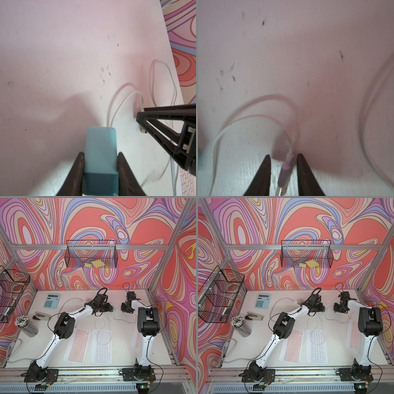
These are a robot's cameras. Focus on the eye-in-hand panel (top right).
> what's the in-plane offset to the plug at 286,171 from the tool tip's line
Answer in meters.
Right by 0.001m; down by 0.007m
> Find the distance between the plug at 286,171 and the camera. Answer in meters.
0.094m
